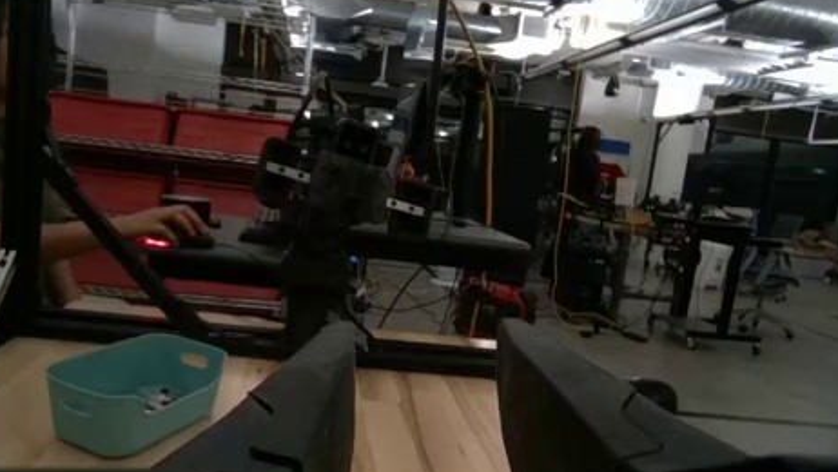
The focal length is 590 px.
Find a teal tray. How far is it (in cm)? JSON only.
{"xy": [113, 416], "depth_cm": 46.5}
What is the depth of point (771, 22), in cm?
428.3
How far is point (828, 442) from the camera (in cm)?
278.6
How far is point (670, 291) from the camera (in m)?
4.750
